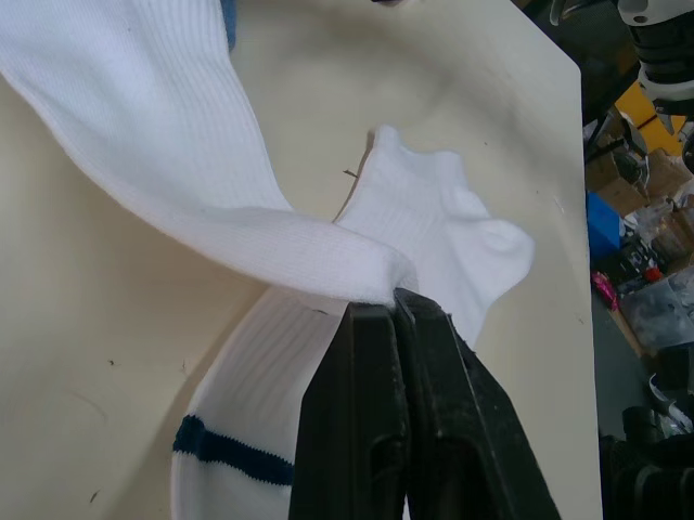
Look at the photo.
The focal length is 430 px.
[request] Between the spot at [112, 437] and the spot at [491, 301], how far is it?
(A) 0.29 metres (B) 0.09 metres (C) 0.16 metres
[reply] C
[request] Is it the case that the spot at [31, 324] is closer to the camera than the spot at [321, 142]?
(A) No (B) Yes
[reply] B
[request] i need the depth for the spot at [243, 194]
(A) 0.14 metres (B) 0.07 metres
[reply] A
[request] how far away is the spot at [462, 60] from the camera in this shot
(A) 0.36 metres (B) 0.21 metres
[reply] A
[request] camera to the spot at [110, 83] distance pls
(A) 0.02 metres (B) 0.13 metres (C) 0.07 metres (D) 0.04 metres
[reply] B
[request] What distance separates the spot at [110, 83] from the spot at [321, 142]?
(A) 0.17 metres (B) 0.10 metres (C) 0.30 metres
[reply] B
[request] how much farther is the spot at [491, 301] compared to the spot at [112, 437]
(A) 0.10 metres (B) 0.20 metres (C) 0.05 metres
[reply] A
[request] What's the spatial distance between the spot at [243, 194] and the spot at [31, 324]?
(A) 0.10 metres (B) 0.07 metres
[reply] B
